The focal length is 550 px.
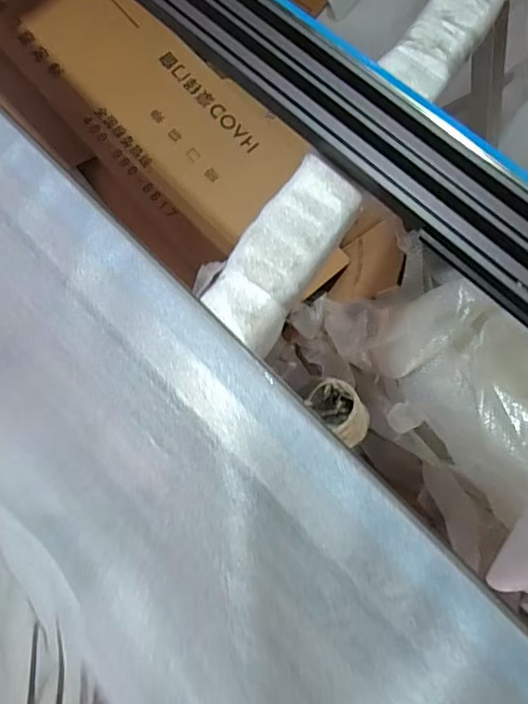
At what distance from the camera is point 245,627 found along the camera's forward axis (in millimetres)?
420

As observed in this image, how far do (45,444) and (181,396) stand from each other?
0.124 meters

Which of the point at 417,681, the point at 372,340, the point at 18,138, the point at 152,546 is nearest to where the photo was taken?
the point at 417,681

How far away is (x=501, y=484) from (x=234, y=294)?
83.2cm

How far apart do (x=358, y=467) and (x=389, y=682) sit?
14.7 centimetres

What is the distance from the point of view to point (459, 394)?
4.068 feet

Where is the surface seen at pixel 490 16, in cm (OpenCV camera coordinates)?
(31.0, -46.4, 69.8)

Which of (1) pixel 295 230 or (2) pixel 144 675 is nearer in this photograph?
(2) pixel 144 675

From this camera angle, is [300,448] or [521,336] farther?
[521,336]

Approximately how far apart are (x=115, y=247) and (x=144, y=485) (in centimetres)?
21.5

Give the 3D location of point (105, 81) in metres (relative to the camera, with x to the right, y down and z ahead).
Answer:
(-0.485, -0.842, 1.632)

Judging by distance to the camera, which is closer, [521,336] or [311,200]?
[311,200]

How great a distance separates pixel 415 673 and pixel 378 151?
51.6 cm

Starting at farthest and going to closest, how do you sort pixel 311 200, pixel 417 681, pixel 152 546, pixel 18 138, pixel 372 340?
pixel 372 340
pixel 311 200
pixel 18 138
pixel 152 546
pixel 417 681

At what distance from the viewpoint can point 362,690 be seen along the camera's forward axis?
41.0cm

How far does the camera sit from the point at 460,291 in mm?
1276

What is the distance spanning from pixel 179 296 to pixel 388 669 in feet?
1.085

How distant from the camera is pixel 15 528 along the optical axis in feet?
1.419

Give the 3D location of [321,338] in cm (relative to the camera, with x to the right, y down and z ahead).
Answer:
(15.0, -4.7, 141.1)

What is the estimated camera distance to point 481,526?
50.55 inches

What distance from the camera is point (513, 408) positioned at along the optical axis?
4.050ft

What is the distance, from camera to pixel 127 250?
513 millimetres

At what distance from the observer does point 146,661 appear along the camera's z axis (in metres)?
0.426
